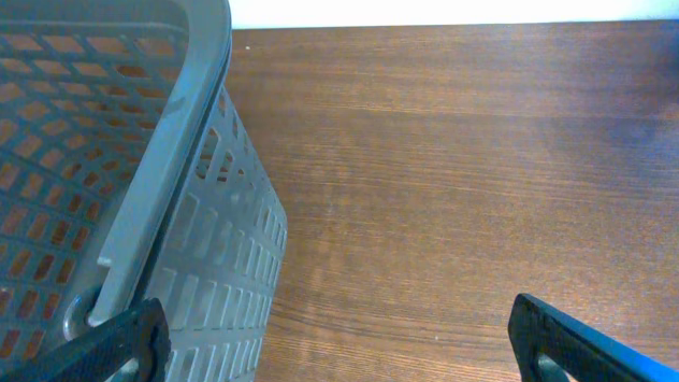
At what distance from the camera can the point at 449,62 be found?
18.37 inches

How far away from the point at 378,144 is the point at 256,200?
0.211 m

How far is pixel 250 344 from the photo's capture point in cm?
31.6

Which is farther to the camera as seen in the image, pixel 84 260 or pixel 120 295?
pixel 84 260

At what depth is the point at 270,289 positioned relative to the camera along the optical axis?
1.195 ft

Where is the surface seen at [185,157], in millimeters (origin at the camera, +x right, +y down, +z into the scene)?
(-58, -12, 130)

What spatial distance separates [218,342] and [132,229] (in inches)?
5.55

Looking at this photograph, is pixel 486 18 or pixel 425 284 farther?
pixel 486 18

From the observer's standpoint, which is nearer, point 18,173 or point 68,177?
point 18,173

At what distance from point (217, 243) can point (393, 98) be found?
328mm

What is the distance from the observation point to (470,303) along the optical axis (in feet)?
1.149

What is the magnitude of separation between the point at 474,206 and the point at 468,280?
82mm

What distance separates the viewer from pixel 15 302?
13.27 inches

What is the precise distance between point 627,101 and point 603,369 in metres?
0.469

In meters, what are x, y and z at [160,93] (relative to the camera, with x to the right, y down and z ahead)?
(-0.143, -0.078, 0.279)

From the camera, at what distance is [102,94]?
0.964 feet

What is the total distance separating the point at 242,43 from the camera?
1.785ft

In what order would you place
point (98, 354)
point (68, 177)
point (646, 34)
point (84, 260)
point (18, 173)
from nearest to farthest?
1. point (98, 354)
2. point (18, 173)
3. point (68, 177)
4. point (84, 260)
5. point (646, 34)

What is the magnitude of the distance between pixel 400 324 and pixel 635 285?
230mm

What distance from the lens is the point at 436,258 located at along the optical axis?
37.2 centimetres

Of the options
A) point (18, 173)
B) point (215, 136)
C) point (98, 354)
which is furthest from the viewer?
point (18, 173)

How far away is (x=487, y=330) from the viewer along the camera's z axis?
0.338 m

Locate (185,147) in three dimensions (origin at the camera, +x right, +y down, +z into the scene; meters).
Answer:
(-0.058, -0.016, 0.130)
